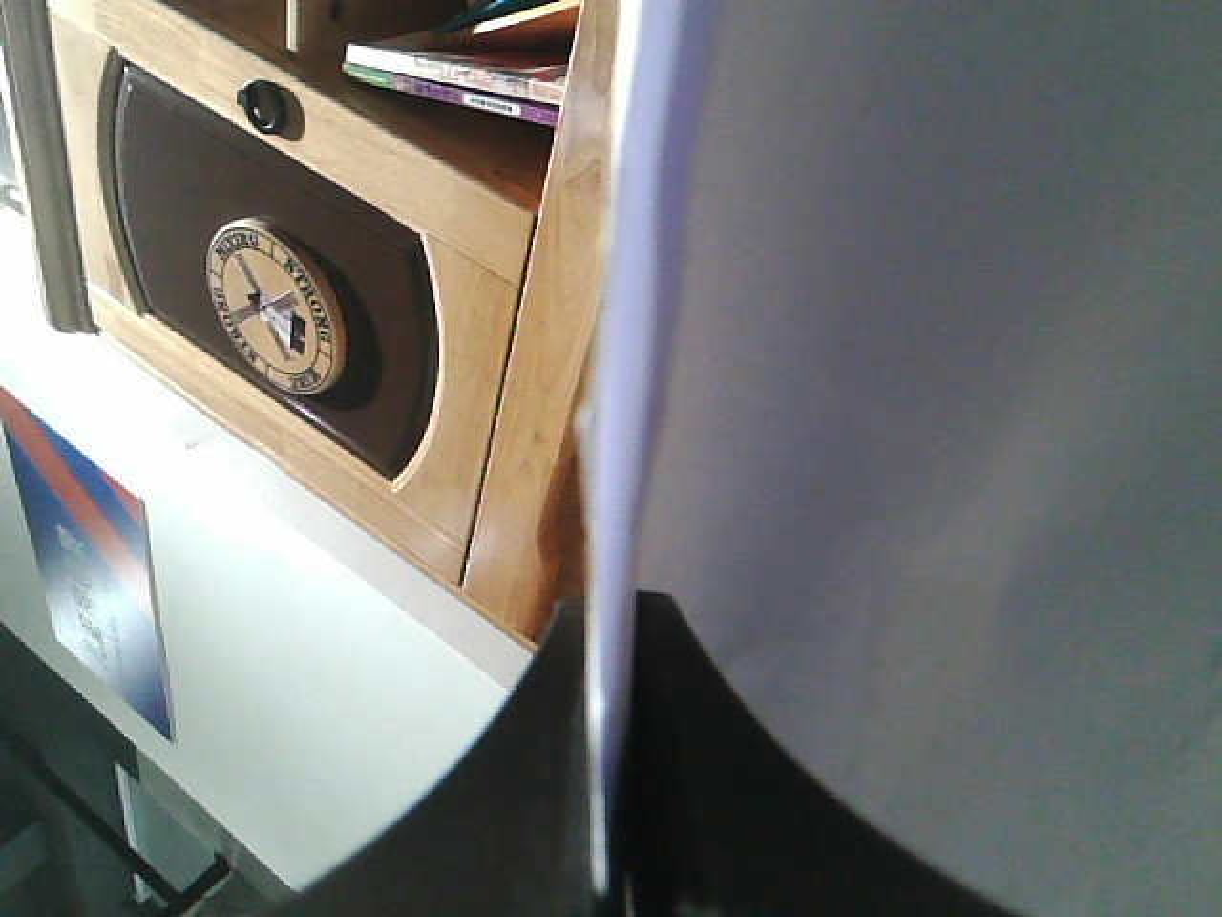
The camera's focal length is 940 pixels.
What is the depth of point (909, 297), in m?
0.268
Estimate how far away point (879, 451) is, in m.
0.269
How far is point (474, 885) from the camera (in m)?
0.061
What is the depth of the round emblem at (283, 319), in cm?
77.2
